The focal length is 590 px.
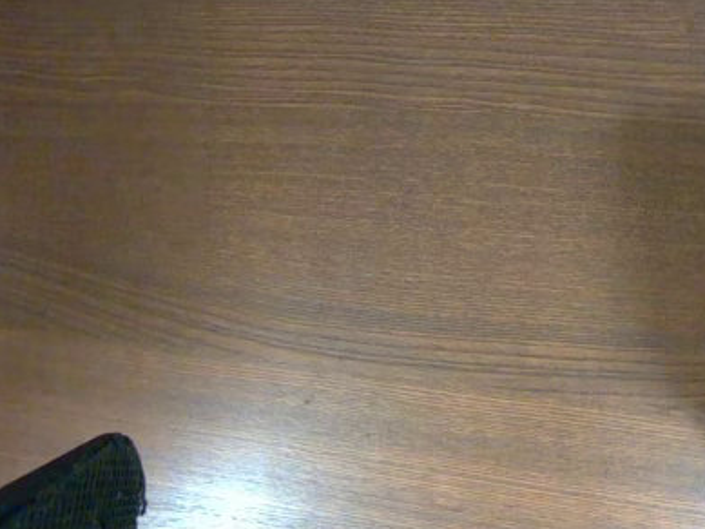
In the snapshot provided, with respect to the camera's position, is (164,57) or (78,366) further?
(78,366)

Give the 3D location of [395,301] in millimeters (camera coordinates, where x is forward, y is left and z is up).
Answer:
(381, -29, -24)

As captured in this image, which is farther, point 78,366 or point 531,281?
point 78,366

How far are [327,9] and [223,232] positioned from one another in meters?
0.16

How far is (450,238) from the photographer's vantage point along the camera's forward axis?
367mm

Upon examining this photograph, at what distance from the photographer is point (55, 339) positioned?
469 mm

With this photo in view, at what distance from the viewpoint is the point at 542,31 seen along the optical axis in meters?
0.34

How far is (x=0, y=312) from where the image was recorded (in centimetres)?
48.4

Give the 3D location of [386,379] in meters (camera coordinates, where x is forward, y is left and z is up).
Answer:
(0.386, -0.023, -0.075)

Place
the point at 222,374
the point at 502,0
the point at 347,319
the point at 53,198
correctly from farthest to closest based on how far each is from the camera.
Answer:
the point at 53,198 → the point at 222,374 → the point at 347,319 → the point at 502,0

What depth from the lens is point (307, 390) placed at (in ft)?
1.33

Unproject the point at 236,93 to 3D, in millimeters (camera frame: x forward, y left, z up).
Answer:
(409, 77, 116)

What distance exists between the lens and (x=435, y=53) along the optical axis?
1.191 feet

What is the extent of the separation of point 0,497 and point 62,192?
42.5 centimetres

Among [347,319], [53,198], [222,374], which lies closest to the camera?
[347,319]

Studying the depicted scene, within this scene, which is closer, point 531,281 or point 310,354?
point 531,281

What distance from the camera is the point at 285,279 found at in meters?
0.41

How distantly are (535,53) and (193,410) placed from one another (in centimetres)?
33.3

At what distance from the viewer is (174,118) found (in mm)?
426

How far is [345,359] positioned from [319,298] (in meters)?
0.04

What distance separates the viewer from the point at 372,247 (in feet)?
1.26

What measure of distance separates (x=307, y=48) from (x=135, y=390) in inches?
10.66

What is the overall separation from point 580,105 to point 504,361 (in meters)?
0.16
